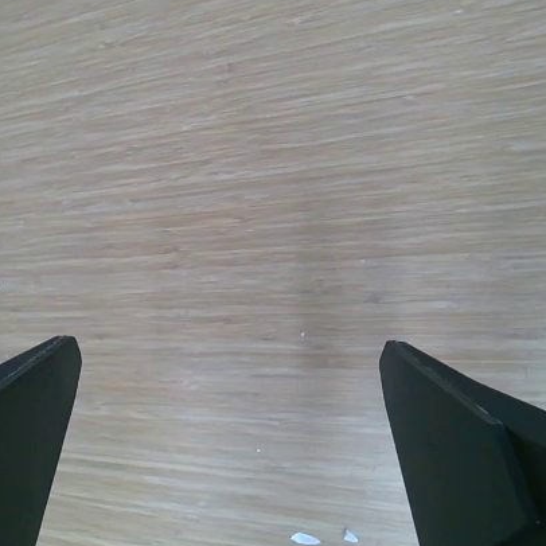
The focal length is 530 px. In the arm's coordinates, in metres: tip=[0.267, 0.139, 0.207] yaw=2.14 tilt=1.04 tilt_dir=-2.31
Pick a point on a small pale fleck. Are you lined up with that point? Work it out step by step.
Small pale fleck: pixel (304, 539)
Going straight down, the gripper lands at: (359, 354)
Error right in the image ≈ -0.037 m
Error up in the image ≈ -0.117 m
Image right, in the arm's axes = (cos(yaw), sin(yaw)) = (cos(2.14), sin(2.14)) = (-0.539, 0.842)
Image up, in the arm's axes = (-sin(yaw), cos(yaw)) = (-0.842, -0.539)
Move = error right * image right + error up * image up = -0.037 * (-0.539, 0.842) + (-0.117) * (-0.842, -0.539) = (0.118, 0.032) m
New position = tip + move = (0.267, 0.139) + (0.118, 0.032) = (0.385, 0.171) m
Distance to move = sqrt(0.118^2 + 0.032^2) = 0.122 m
Lined up (within 0.02 m)? 0.122 >= 0.02, so no
